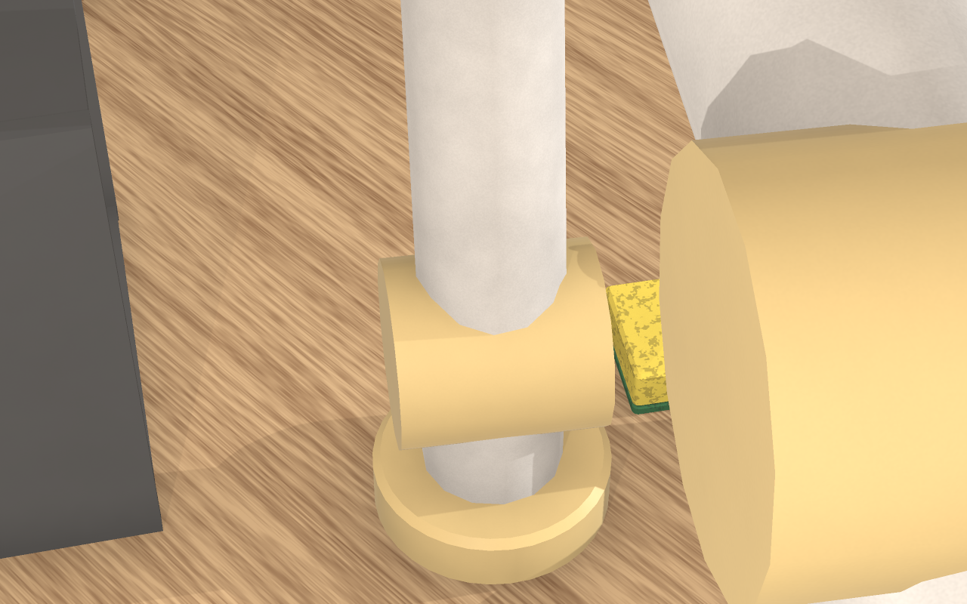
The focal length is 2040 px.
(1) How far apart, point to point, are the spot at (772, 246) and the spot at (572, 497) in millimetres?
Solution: 646mm
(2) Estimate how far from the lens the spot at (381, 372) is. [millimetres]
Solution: 1095mm
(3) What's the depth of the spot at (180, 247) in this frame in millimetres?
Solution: 1161mm
